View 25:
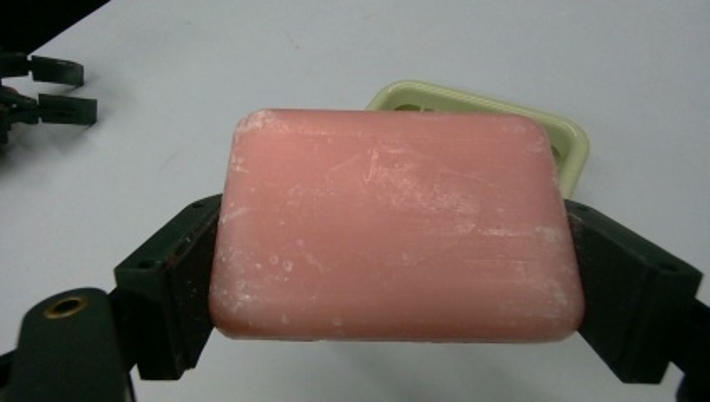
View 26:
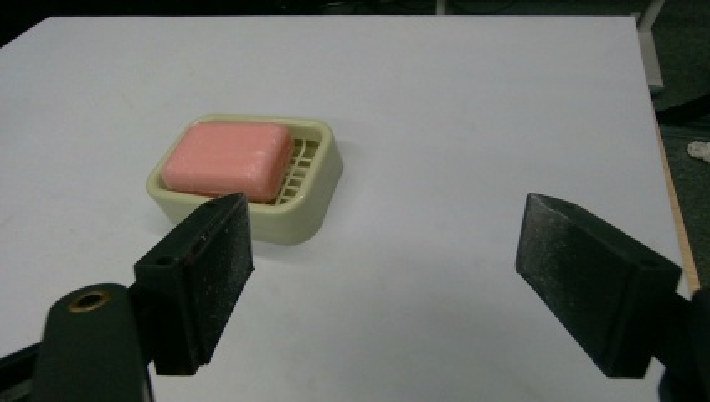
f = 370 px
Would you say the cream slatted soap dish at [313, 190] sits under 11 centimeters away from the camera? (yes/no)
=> no
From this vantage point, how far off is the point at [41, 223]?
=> approximately 29 centimeters
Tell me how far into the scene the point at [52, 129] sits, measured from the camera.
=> approximately 37 centimeters
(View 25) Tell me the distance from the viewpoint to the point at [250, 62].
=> approximately 34 centimeters
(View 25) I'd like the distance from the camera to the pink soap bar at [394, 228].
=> approximately 7 centimeters
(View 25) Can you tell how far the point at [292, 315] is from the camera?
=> approximately 7 centimeters
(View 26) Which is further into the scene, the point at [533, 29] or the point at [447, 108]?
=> the point at [533, 29]
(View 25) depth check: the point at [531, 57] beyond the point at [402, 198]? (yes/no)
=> yes
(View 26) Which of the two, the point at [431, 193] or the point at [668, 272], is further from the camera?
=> the point at [431, 193]
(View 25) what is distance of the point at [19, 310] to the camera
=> approximately 23 centimeters
